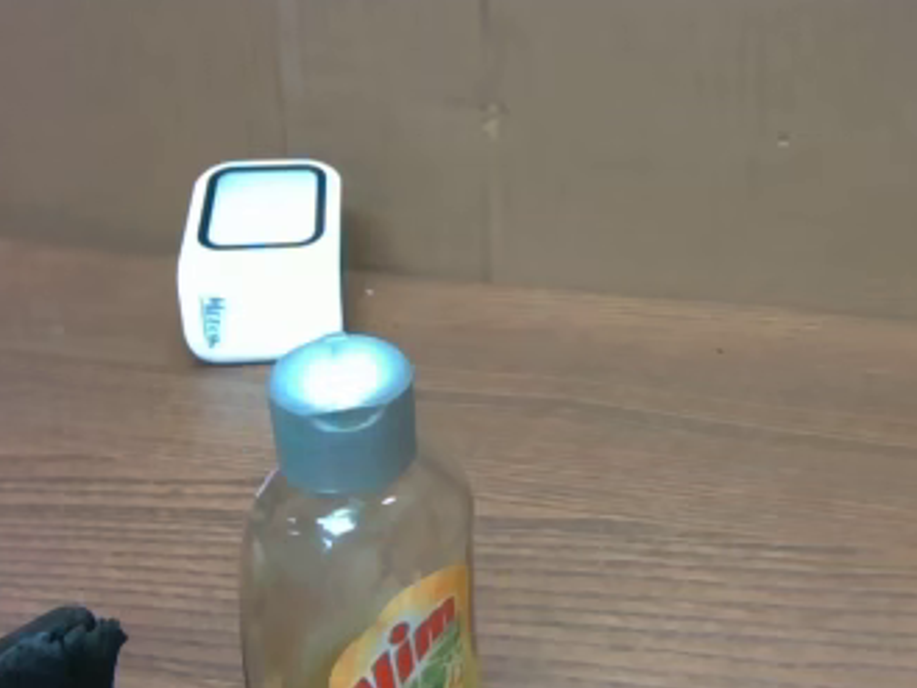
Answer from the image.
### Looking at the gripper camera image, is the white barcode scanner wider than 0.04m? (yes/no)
yes

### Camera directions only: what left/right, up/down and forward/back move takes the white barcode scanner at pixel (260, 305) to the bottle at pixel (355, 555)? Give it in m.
right: 0.14m, down: 0.06m, back: 0.32m

